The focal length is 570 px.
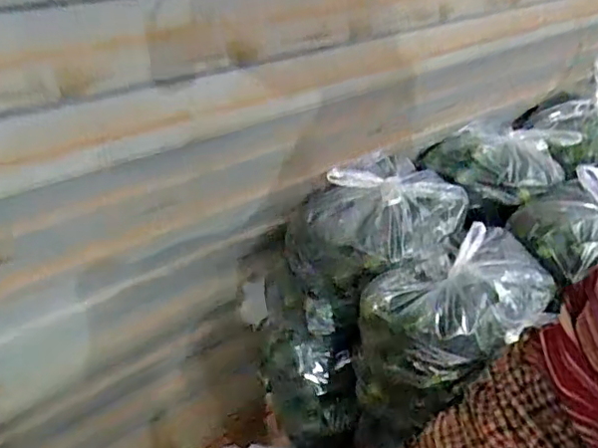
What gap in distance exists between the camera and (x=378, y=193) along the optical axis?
986mm

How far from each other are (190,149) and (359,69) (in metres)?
0.298

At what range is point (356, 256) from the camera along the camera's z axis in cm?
91.7

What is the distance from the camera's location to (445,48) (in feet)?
3.161

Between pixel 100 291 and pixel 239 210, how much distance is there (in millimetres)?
241

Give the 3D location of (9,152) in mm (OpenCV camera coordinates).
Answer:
(-286, -70, 565)

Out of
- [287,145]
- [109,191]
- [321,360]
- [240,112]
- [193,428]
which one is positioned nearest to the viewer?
[109,191]

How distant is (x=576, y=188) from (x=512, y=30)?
324mm

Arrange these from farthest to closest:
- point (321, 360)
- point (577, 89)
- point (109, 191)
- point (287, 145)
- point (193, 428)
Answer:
point (577, 89) → point (193, 428) → point (321, 360) → point (287, 145) → point (109, 191)

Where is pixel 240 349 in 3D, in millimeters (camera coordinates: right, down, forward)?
(-117, 253, 1152)

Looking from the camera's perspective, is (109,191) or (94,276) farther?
(94,276)

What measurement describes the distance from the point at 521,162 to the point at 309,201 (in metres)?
0.453

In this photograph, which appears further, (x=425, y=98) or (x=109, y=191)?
(x=425, y=98)

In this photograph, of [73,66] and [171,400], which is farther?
[171,400]

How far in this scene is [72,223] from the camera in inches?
26.59

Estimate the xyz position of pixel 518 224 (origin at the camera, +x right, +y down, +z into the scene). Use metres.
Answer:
(0.400, 0.001, 1.051)

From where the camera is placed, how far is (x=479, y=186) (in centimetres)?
110.1

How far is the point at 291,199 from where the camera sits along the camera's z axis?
96.9 centimetres

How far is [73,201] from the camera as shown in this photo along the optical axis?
64.4cm

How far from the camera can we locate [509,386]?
0.340 meters

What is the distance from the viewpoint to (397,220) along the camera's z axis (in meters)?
0.941

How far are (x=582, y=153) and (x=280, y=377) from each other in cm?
78.2

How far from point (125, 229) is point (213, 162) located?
14.5 cm
